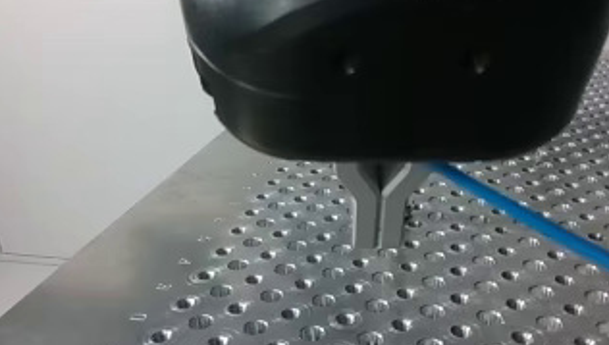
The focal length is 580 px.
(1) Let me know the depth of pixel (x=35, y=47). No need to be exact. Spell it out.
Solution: one hundred thirty-four centimetres
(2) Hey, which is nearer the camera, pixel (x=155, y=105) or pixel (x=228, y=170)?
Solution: pixel (x=228, y=170)
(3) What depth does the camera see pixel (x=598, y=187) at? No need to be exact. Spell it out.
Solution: thirty centimetres
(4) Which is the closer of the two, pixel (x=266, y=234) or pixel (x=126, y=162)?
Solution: pixel (x=266, y=234)
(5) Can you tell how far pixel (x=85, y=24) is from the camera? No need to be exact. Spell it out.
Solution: one hundred twenty-nine centimetres
